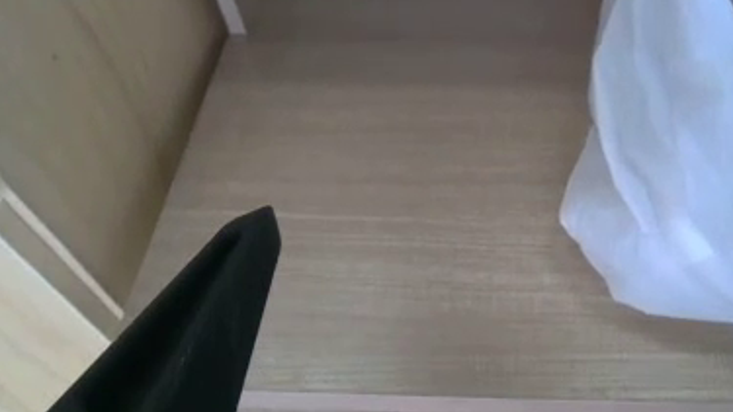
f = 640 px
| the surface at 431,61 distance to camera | 0.555 m |
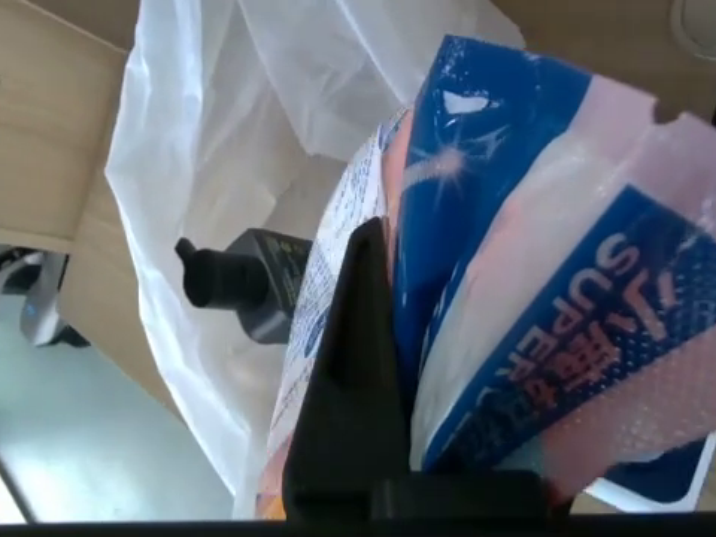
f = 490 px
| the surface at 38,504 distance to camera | 1.879 m |
